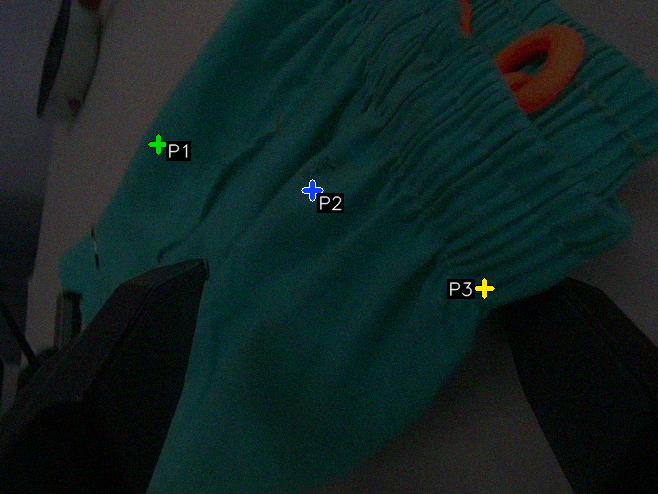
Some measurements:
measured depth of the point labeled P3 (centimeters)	7.4
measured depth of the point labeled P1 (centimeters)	20.4
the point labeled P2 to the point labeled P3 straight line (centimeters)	5.0
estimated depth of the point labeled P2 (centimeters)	10.5
